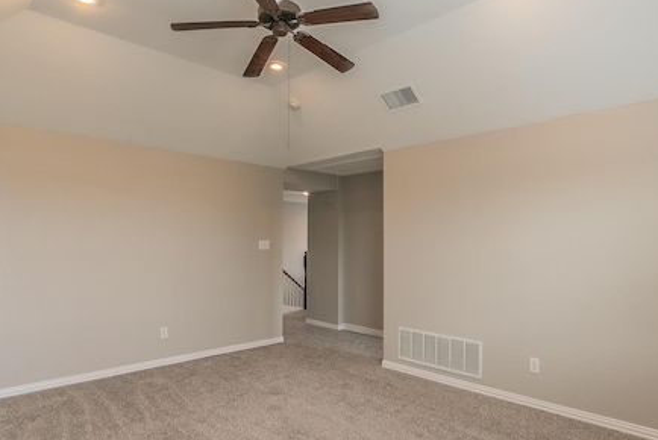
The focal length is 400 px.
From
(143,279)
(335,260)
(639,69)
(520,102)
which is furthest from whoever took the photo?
(335,260)

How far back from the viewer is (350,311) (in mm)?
6879

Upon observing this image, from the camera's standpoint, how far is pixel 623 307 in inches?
120

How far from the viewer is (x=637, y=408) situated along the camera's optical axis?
114 inches

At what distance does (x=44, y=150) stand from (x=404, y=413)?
4265 millimetres

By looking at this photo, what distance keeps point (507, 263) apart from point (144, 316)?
4009mm

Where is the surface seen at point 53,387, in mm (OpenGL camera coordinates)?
(-2759, -1696, -3953)

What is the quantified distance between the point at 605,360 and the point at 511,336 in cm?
75

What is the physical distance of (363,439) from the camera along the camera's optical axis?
284 cm

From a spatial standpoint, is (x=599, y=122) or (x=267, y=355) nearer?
(x=599, y=122)

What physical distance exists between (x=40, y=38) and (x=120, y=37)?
0.57m

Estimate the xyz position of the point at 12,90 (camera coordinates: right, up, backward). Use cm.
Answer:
(-272, 110, -366)

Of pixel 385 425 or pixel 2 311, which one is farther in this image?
pixel 2 311

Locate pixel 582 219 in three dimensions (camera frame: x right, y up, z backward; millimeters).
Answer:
(2114, -6, -3301)

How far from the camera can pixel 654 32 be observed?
267 centimetres

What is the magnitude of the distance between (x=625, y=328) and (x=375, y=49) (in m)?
3.03

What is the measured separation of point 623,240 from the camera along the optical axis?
3.09 metres

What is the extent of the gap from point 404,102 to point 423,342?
252 cm

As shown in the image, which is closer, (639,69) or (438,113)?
(639,69)

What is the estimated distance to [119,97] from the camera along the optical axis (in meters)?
4.05

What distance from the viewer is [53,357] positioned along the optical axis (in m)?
4.01

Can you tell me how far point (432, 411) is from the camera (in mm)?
3340

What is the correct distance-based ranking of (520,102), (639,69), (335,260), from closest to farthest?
(639,69)
(520,102)
(335,260)
